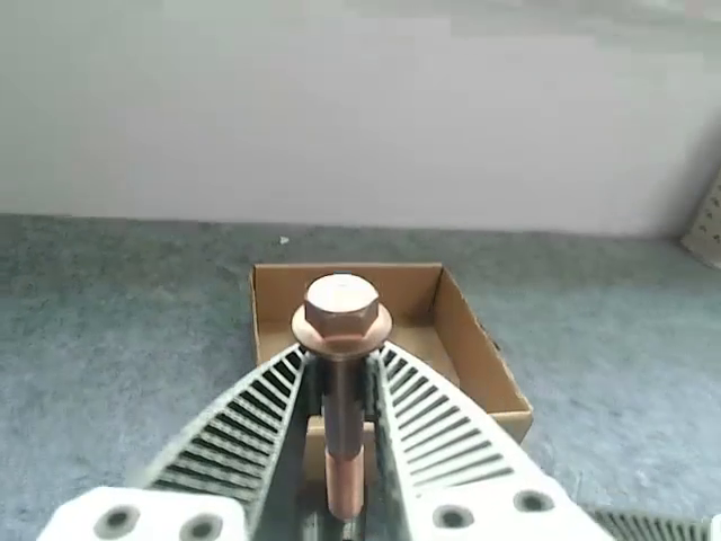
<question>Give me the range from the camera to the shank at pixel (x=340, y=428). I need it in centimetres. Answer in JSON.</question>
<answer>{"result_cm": 12.6}</answer>
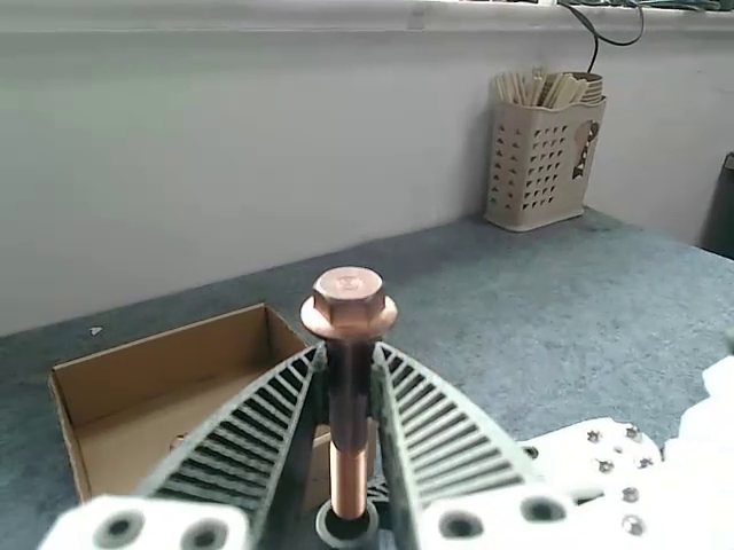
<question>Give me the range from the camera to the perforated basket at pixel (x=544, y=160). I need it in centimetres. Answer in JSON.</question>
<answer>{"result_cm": 63.1}</answer>
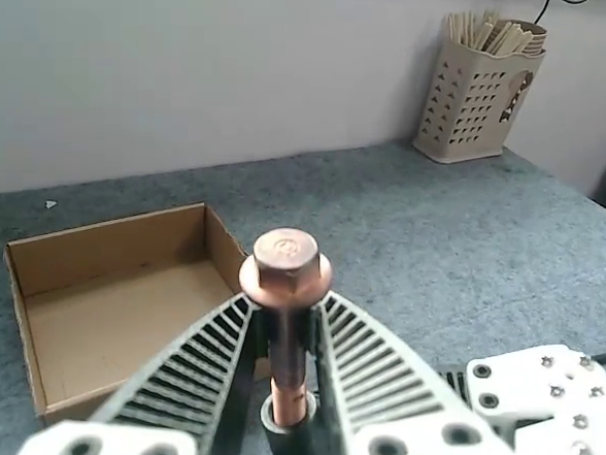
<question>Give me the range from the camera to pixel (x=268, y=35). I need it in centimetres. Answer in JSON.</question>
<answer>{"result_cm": 49.0}</answer>
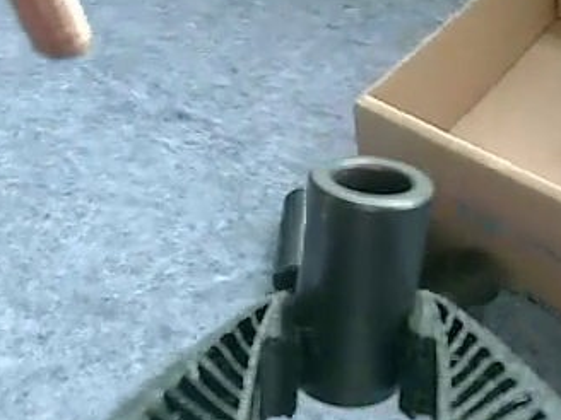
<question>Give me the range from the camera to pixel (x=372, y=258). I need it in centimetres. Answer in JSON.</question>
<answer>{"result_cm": 10.4}</answer>
